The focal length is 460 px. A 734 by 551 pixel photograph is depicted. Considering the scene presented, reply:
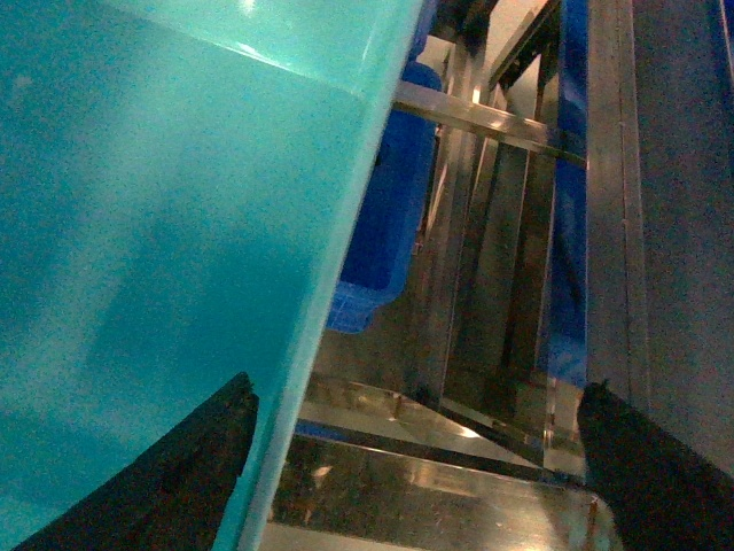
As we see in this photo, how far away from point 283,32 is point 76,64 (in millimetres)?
85

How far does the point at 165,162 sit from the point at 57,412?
10.1cm

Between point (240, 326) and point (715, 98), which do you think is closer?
point (240, 326)

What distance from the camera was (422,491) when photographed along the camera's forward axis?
0.187 metres

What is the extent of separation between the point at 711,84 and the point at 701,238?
0.086 metres

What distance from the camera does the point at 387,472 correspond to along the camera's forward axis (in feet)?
0.606

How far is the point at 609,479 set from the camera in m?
0.090

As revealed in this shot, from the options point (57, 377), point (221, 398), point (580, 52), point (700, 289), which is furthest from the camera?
point (580, 52)

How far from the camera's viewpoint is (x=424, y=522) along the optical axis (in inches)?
7.24

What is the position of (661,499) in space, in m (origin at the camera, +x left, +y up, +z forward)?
(-0.047, -0.036, 0.077)

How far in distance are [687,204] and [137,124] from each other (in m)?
0.276

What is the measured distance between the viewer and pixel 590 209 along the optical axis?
0.268 metres

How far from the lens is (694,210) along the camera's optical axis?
0.821 ft

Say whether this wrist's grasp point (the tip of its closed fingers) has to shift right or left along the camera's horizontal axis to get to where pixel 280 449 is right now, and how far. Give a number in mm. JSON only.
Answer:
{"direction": "left", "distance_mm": 29}

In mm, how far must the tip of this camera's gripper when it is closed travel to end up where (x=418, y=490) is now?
105

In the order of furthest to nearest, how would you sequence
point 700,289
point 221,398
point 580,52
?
point 580,52 > point 700,289 > point 221,398

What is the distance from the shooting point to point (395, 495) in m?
0.184

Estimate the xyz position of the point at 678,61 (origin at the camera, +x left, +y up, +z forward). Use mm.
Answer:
(-178, 132, 271)

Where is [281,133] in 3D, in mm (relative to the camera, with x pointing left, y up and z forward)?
(39, 62, 188)

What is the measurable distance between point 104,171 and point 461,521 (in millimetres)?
199

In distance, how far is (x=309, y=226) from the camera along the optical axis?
0.185 m

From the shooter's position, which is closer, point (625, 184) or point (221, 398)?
point (221, 398)

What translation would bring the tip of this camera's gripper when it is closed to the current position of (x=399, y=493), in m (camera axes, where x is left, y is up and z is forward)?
(0.000, -0.060, 0.083)

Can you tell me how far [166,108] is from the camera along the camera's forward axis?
186 mm

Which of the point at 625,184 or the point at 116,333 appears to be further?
the point at 625,184

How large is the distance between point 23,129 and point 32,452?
122 mm

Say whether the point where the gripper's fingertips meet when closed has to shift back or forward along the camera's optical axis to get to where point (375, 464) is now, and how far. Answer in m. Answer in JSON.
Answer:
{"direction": "forward", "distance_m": 0.083}
